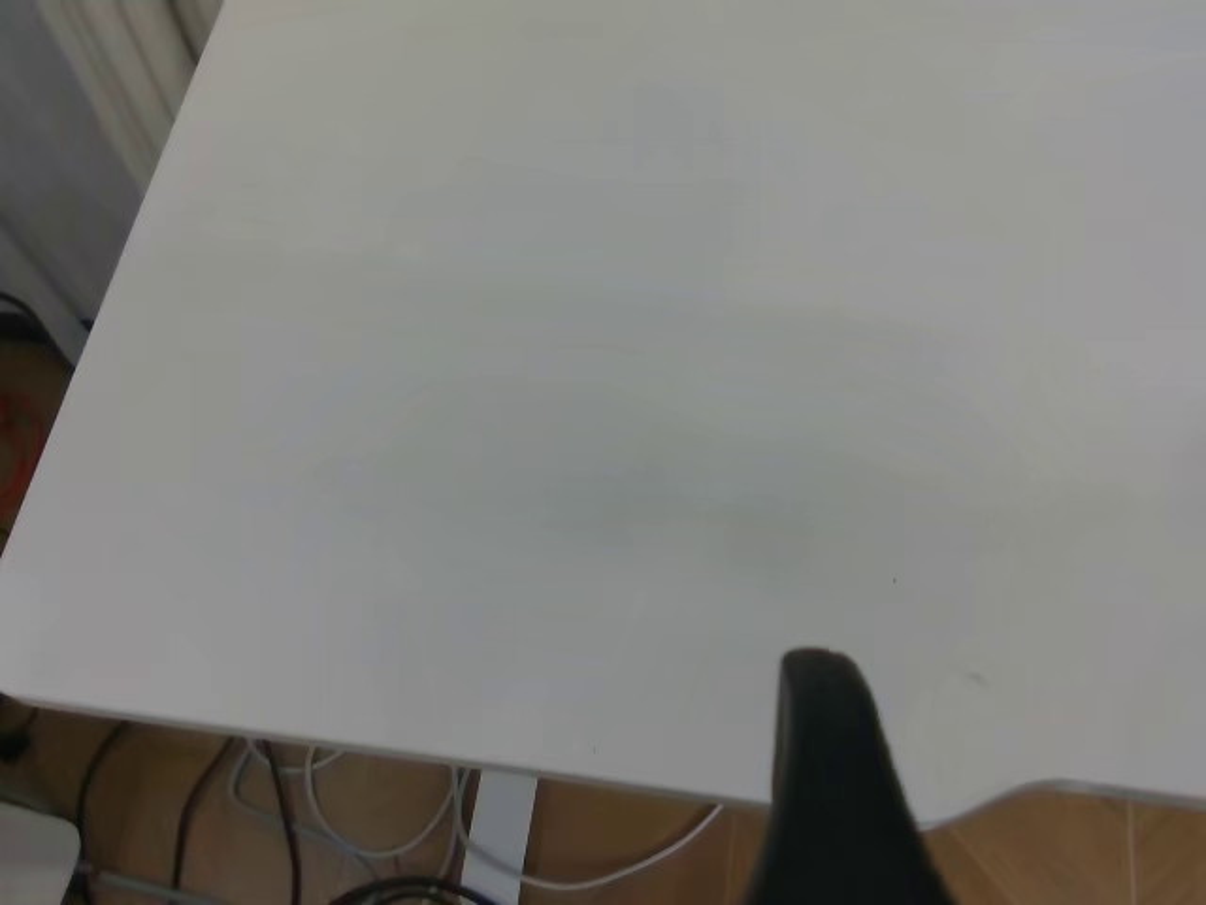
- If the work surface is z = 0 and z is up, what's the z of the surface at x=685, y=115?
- Its height is 0.0 cm.
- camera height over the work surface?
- It's 46.0 cm up.
